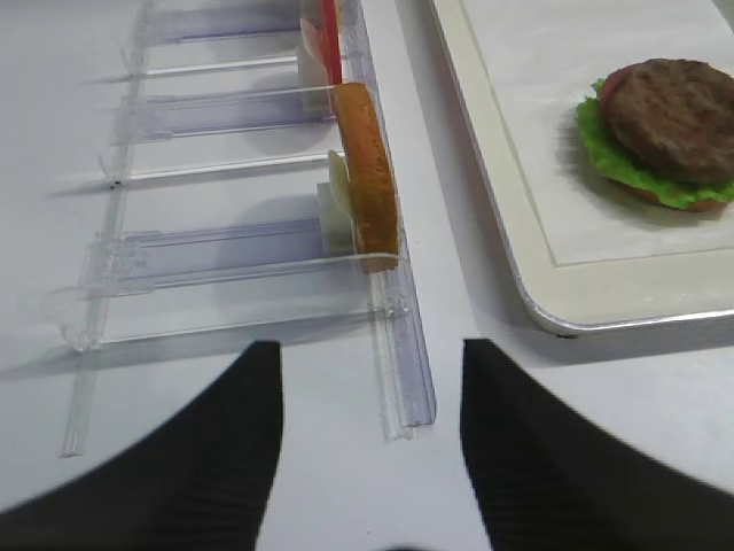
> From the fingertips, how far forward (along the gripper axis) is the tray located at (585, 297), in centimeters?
Estimated 17.8cm.
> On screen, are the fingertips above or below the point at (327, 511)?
In the photo, the fingertips are above the point at (327, 511).
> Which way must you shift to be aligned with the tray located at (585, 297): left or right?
Hmm, right.
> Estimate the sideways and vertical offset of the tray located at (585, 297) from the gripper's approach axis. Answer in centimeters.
Move 12.2cm to the right and 7.0cm down.
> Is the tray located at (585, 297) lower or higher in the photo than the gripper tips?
In the photo, the tray located at (585, 297) appears higher than the gripper tips.
